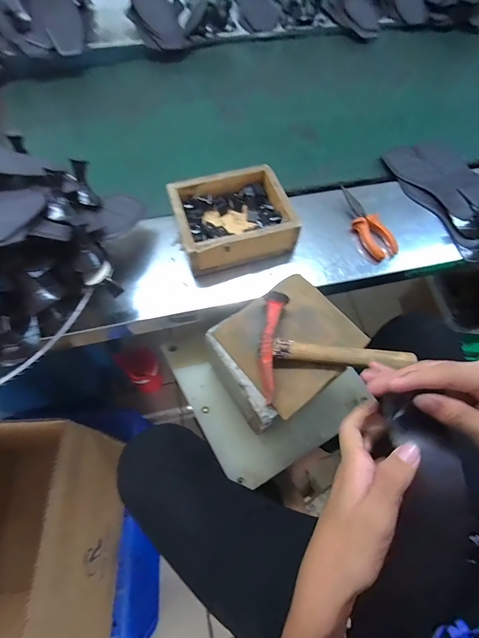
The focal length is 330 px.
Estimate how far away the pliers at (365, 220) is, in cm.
57.3
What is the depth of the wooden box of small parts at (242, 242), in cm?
55.5
